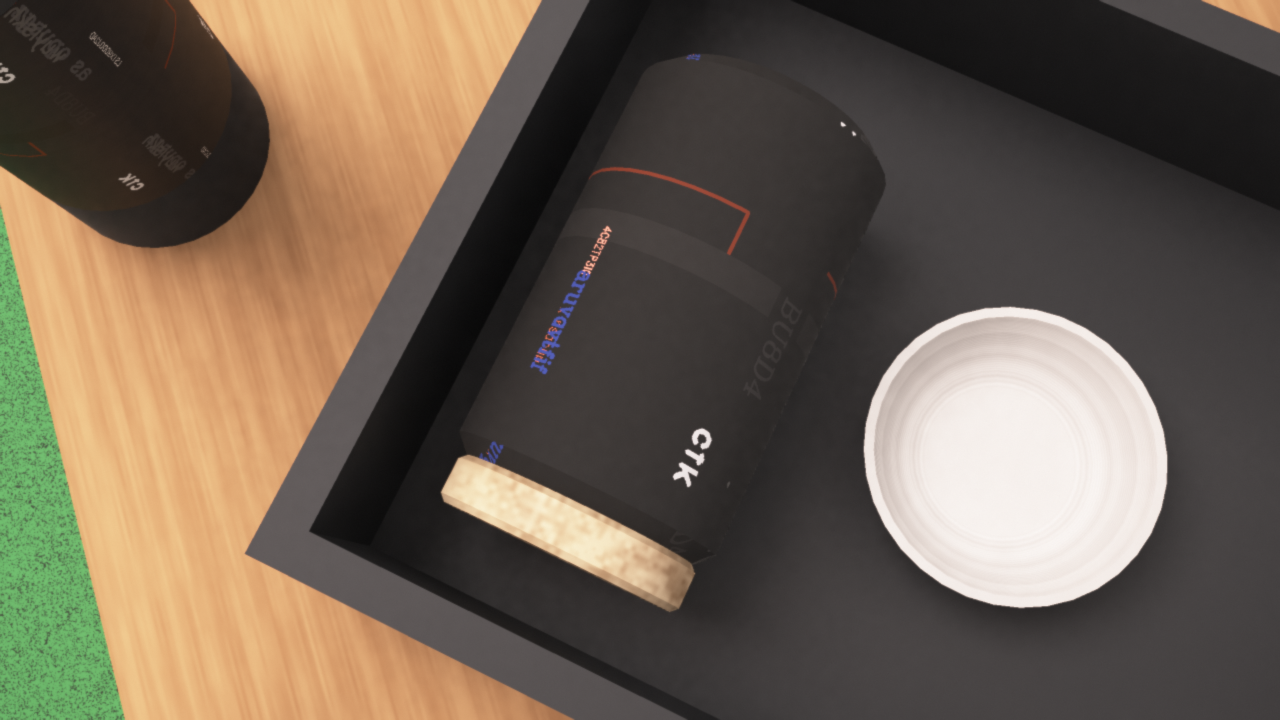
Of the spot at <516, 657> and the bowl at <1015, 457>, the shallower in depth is the spot at <516, 657>.
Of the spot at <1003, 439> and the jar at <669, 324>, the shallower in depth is the jar at <669, 324>.
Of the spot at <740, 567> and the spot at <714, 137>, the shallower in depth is the spot at <714, 137>.
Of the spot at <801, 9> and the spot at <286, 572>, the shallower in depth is the spot at <286, 572>.
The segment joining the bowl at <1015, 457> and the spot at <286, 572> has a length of 9.0 in.
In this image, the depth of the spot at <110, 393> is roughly 16.3 in.
